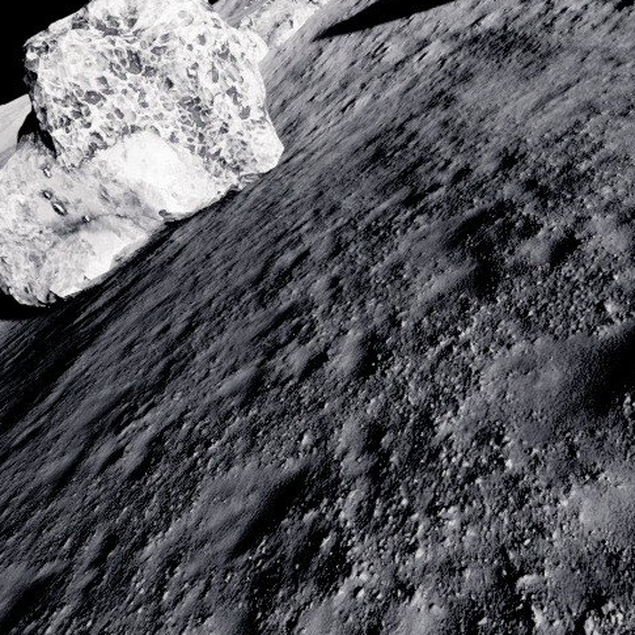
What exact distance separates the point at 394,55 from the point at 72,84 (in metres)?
14.6

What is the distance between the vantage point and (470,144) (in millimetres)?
10460

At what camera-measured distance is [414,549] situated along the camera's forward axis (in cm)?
380

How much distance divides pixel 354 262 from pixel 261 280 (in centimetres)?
269

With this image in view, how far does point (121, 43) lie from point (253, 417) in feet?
45.1

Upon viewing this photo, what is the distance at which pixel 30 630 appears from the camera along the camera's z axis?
17.6 ft

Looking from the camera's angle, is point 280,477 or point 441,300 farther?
point 441,300

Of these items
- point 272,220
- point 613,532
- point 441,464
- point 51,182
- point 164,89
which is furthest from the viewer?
point 51,182

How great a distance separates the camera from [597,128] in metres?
8.20

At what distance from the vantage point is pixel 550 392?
14.3 ft

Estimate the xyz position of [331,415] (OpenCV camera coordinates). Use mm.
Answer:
(207, 1370, 5704)

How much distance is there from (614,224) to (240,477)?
638 cm

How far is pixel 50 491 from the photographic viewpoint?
7.79 m

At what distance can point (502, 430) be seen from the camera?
14.1 feet

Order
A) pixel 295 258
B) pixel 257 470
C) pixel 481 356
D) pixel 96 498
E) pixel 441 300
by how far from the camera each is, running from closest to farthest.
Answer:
pixel 481 356, pixel 257 470, pixel 441 300, pixel 96 498, pixel 295 258

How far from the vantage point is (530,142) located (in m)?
9.08

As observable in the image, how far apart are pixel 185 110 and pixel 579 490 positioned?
16.1m

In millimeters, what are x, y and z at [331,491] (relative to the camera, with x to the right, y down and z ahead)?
(173, 2031, 4749)

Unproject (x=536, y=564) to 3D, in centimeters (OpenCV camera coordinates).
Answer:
(179, 203, 324)

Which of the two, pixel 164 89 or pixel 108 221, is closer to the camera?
pixel 164 89

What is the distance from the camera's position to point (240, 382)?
743 cm

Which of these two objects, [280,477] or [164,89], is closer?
[280,477]

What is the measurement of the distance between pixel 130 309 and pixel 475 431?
12.3m
